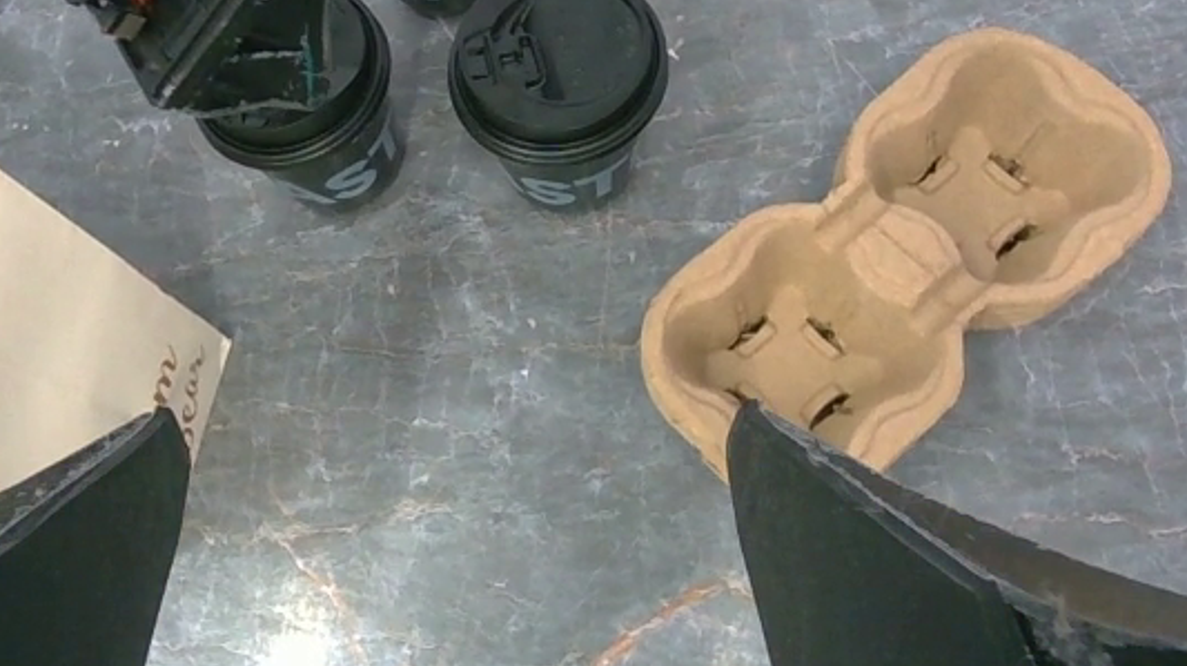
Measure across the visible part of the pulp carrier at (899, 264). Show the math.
Actual size: about 21.6 cm
Opposite edges: (696, 448), (1106, 78)
Size in pixels = sqrt((1106 - 696)^2 + (448 - 78)^2) = 552 px
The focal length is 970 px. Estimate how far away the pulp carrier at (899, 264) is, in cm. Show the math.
Depth = focal length * actual size / size in pixels = 970 * 21.6 / 552 = 38.0 cm
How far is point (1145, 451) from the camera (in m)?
0.399
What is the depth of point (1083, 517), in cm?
39.6
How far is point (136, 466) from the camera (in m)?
0.126
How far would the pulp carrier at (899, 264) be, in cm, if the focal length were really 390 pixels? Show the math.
Depth = focal length * actual size / size in pixels = 390 * 21.6 / 552 = 15.3 cm
